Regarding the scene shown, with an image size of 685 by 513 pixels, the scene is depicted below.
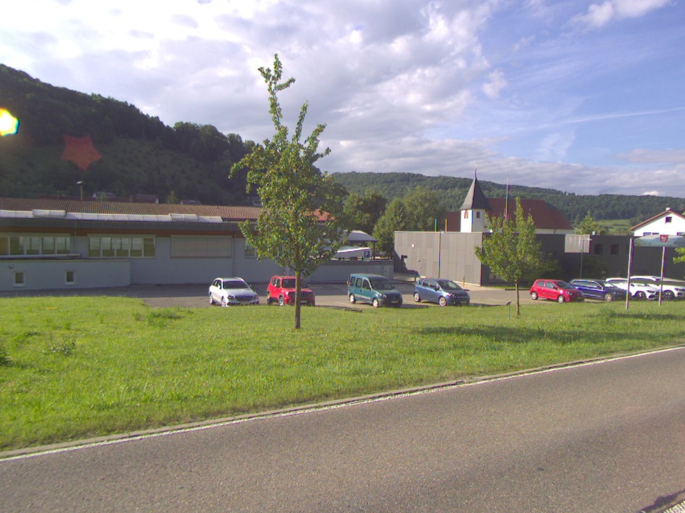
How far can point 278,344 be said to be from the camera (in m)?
9.81

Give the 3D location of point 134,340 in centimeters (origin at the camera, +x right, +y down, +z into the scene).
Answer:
(-438, 171, 1001)

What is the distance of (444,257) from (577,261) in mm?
12853

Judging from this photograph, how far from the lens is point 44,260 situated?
31.7 meters

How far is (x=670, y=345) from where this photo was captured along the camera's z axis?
9450mm

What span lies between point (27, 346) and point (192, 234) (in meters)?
29.6

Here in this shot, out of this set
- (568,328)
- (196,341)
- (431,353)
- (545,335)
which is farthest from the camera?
(568,328)

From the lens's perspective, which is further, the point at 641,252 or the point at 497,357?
the point at 641,252

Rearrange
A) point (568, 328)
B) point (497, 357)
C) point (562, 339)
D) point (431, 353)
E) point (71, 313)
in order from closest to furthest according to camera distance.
1. point (497, 357)
2. point (431, 353)
3. point (562, 339)
4. point (568, 328)
5. point (71, 313)

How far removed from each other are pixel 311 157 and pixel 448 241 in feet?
134

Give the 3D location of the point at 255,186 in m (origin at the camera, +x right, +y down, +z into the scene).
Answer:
(-2.61, -2.01, 14.49)

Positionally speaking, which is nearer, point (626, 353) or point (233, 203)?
point (626, 353)

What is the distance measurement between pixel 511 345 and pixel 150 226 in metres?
32.3

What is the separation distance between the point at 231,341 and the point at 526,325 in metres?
8.52

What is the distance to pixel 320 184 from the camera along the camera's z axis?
13267 mm

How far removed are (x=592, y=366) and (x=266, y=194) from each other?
382 inches

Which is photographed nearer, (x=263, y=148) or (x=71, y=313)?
(x=263, y=148)

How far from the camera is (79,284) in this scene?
32.9 m

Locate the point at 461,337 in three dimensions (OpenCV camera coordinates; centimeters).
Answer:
(269, 178, 1151)

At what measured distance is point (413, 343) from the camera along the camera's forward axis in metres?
10.1

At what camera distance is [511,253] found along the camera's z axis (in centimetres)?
1879

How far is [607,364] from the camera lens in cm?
775

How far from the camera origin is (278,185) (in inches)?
477
